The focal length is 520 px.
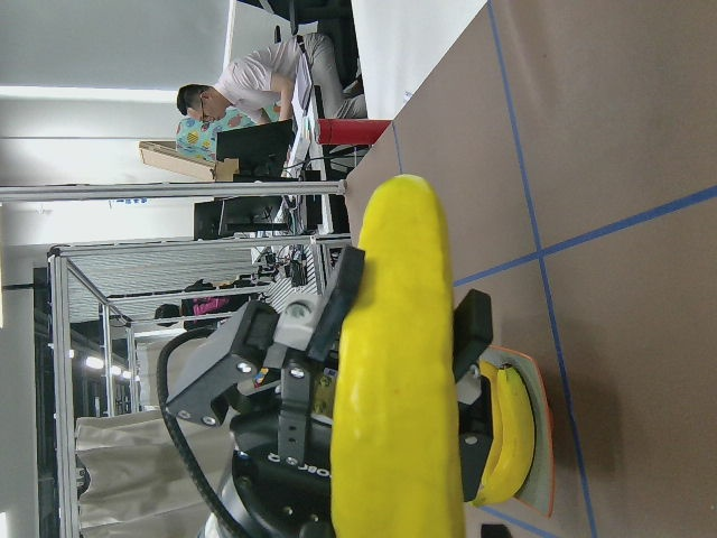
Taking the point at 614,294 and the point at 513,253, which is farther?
the point at 513,253

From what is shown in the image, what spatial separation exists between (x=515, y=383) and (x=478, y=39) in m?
0.54

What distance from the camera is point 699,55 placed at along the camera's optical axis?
19.17 inches

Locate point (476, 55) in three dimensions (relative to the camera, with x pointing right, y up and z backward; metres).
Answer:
(0.191, 0.344, -0.838)

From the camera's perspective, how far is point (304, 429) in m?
0.26

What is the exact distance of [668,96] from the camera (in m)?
0.52

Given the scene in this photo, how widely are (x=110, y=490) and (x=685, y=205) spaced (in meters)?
1.89

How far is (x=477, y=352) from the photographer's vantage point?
0.582 feet

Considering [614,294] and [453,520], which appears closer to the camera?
[453,520]

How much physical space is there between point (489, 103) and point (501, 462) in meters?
0.54

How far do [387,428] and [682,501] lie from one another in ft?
1.80

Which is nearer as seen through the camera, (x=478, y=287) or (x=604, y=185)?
(x=604, y=185)

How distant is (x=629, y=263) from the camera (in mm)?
584

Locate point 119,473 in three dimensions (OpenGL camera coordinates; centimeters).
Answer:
(-82.0, -70.7, -176.6)

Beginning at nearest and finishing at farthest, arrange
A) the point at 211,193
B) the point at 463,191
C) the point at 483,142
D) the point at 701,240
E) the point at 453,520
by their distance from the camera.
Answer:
the point at 453,520 → the point at 701,240 → the point at 483,142 → the point at 463,191 → the point at 211,193

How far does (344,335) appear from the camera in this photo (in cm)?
17.2

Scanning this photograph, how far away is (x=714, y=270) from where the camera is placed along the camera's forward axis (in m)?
0.49

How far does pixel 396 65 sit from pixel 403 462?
1299 millimetres

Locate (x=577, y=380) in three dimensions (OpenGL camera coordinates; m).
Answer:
(0.286, -0.148, -0.675)

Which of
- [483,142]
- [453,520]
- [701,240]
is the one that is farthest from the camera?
[483,142]

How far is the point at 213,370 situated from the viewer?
24.7cm

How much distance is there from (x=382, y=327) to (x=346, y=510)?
5.5 centimetres

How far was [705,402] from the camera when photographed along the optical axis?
0.51m
